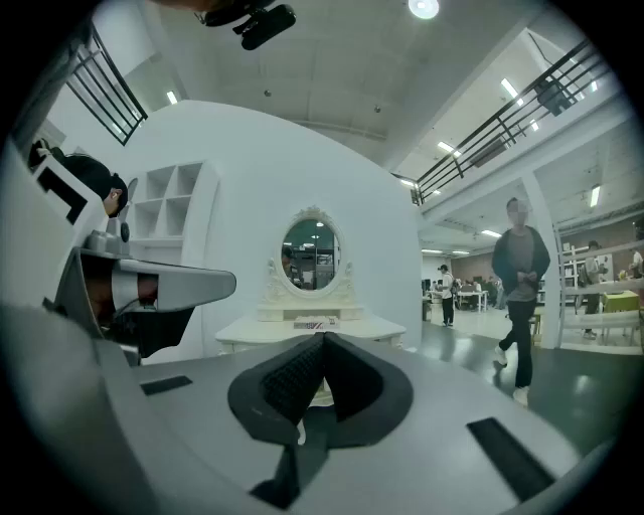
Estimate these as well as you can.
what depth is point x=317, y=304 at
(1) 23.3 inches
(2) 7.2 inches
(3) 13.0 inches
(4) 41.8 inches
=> 4
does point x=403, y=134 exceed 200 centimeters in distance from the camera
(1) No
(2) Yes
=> 2
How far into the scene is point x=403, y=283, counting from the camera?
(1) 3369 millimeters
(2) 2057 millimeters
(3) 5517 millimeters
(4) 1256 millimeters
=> 4
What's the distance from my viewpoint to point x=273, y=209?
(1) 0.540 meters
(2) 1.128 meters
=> 2
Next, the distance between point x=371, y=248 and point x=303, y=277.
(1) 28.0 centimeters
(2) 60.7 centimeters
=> 2
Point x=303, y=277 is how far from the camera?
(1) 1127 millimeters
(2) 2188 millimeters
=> 1
